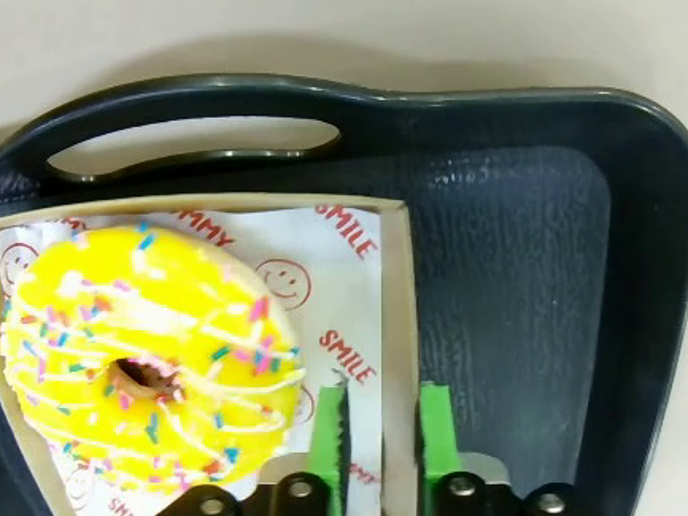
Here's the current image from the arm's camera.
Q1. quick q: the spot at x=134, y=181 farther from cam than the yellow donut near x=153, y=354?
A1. Yes

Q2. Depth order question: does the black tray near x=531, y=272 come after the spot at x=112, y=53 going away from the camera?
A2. Yes

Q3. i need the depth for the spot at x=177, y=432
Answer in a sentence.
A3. The camera sees the spot at x=177, y=432 at a depth of 6.1 inches.

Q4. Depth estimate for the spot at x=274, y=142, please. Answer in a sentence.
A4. The distance between the lens and the spot at x=274, y=142 is 6.3 inches.

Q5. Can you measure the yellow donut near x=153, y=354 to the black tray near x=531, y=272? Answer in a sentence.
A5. The yellow donut near x=153, y=354 and the black tray near x=531, y=272 are 4.6 inches apart.

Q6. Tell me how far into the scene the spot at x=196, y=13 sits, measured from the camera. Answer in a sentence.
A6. The spot at x=196, y=13 appears at a camera distance of 6.0 inches.

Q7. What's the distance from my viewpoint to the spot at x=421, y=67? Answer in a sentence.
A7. Judging by eye, the spot at x=421, y=67 is 6.2 inches from the camera.

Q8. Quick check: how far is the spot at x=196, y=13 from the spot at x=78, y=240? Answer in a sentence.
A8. The spot at x=196, y=13 and the spot at x=78, y=240 sit about 2.8 inches from each other.

